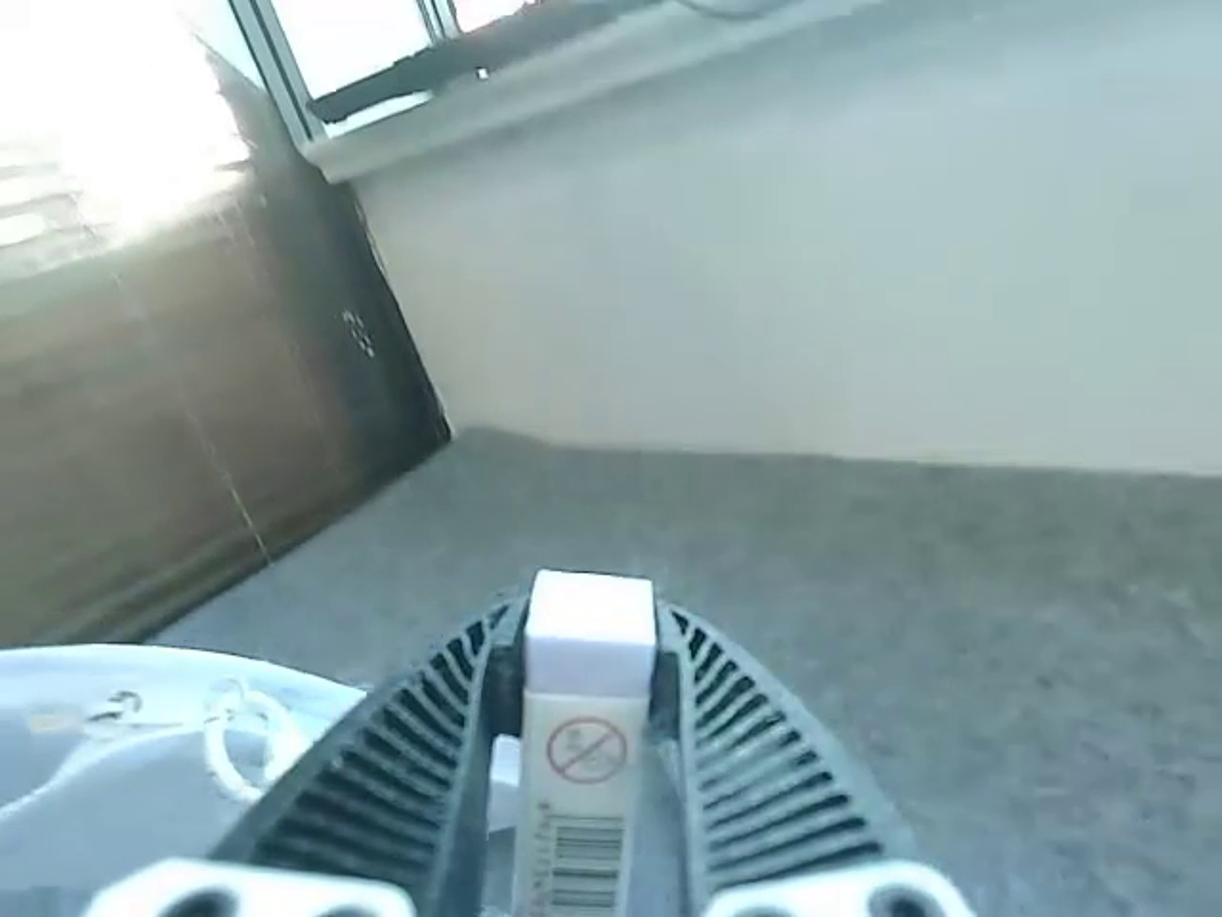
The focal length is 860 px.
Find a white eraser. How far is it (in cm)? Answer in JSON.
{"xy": [592, 631], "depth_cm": 11.4}
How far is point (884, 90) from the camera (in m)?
0.411
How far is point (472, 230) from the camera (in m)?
0.644
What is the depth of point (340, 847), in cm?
8.1
